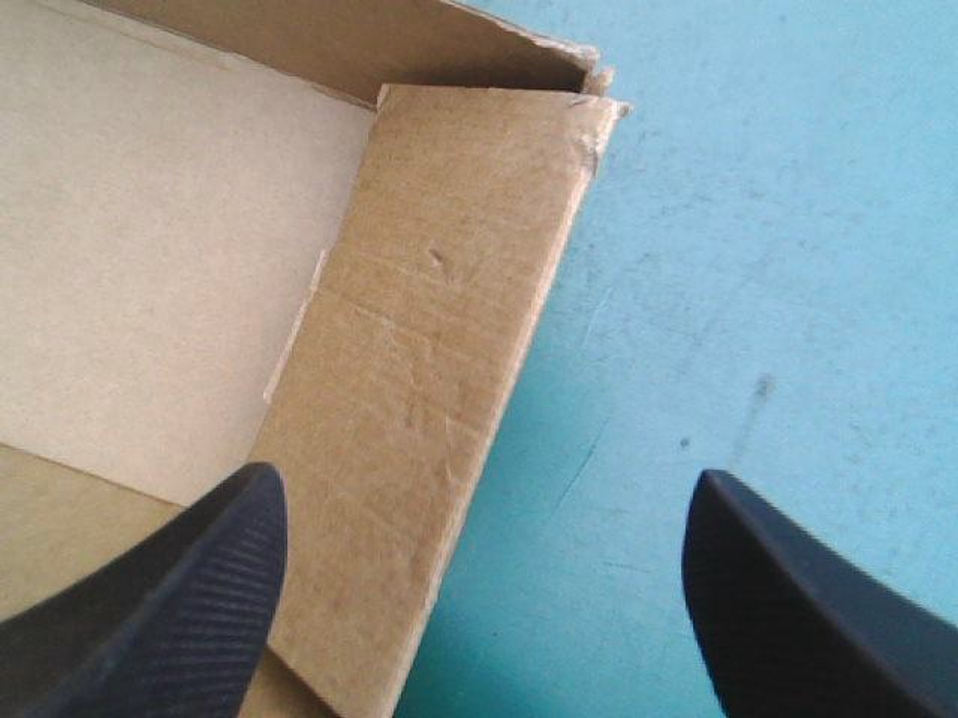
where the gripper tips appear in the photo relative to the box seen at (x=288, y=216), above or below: Below.
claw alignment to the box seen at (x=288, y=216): 8 centimeters left, 1 centimeter up.
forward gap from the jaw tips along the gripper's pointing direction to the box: 19 centimeters.
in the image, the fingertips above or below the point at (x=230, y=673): Above.
